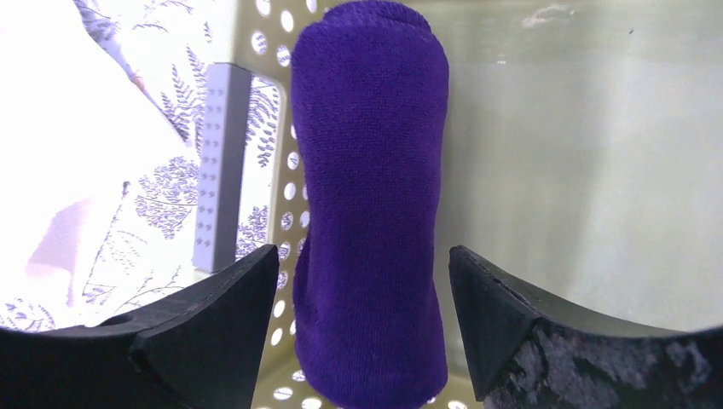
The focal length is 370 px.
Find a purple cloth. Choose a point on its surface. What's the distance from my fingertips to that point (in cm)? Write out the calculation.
Where the fingertips would meet: at (362, 252), depth ~ 14.9 cm
Purple cloth: at (370, 67), depth ~ 12.9 cm
Ahead = object depth - fingertip depth = 12.9 - 14.9 = -2.0 cm
Right of the fingertips ~ 0.3 cm
Down from the fingertips ~ -6.7 cm
Distance = sqrt(ahead**2 + right**2 + down**2) = sqrt((-2.0)**2 + 0.3**2 + (-6.7)**2) = 7.0 cm
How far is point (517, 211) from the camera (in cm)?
17.8
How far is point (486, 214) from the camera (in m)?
0.184
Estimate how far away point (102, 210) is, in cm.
28.1
